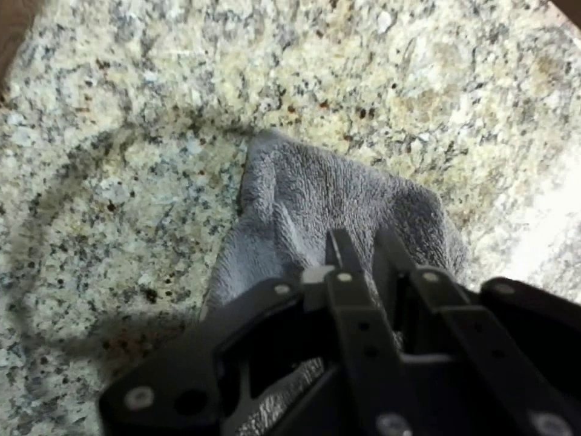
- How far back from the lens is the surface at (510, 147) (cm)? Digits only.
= 33.4
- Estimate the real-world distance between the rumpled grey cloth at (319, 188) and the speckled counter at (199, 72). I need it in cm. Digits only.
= 10.1
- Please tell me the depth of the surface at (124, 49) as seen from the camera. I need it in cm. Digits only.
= 25.7
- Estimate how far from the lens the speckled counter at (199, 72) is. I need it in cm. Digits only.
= 27.0
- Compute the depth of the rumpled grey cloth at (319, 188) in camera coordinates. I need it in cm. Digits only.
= 27.6
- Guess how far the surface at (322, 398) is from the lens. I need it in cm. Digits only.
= 8.5
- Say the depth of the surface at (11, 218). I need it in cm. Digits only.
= 26.9
